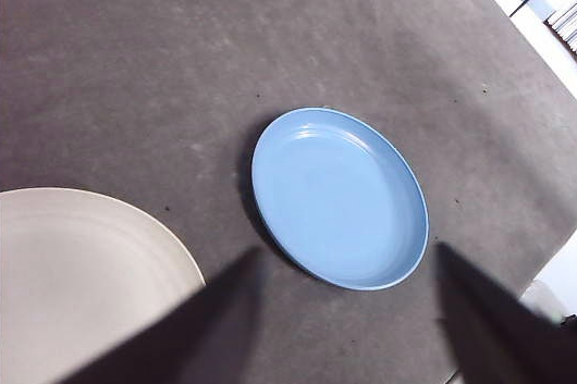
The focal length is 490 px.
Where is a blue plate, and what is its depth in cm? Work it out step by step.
Pixel: (341, 203)
Endpoints: (267, 127), (411, 271)
Span in the image = sqrt((411 - 267)**2 + (271 - 127)**2) = 204 px
Actual span ~ 19.4 cm
Depth = focal length * actual span / span in the image = 490 * 19.4 / 204 = 46.6 cm
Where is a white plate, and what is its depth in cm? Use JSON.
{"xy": [89, 269], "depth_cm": 34.6}
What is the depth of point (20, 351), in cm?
30.1
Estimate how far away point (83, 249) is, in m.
0.350
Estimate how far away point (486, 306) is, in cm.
8.9
